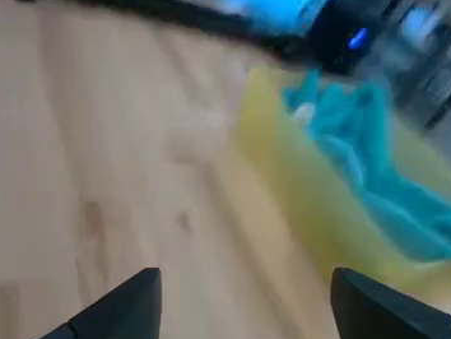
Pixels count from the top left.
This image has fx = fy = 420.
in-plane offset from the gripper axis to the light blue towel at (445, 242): Right 15.4 centimeters / down 6.9 centimeters.
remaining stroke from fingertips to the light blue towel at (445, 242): 17.7 centimeters.
